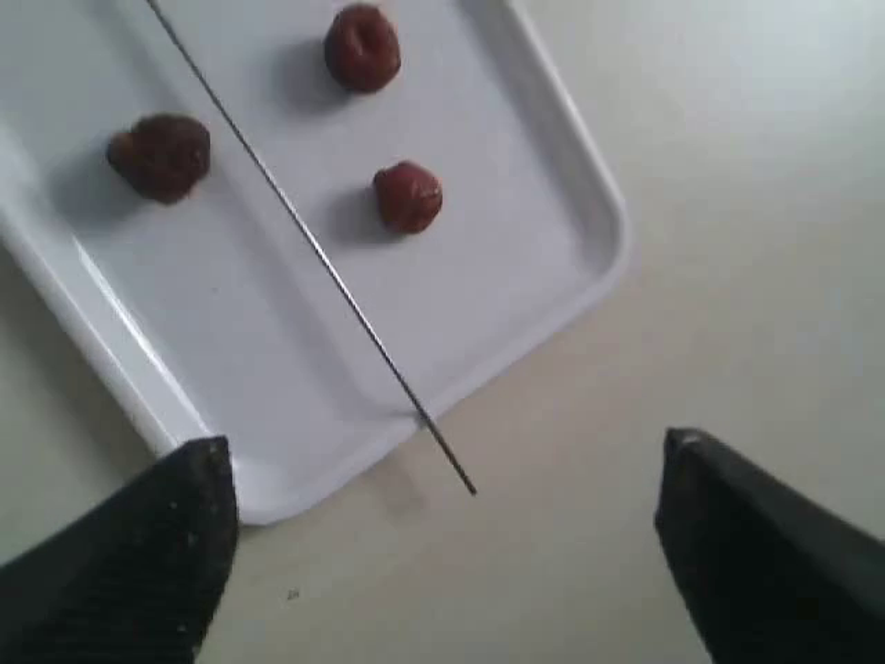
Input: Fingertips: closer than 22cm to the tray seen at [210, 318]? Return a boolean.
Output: True
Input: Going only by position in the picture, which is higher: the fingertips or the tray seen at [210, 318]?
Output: The tray seen at [210, 318]
